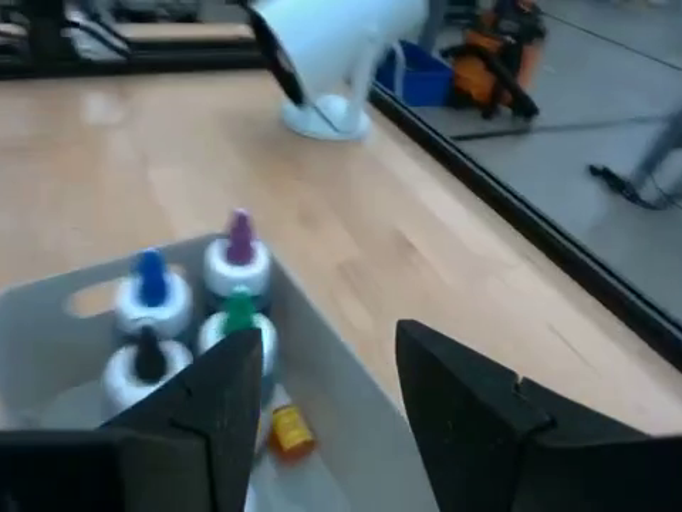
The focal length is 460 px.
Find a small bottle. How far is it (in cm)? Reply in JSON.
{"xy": [237, 258], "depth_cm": 20.3}
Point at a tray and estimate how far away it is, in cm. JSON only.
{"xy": [43, 347], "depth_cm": 23.9}
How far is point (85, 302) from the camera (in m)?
0.301
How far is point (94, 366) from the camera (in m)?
0.260
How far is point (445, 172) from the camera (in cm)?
48.7
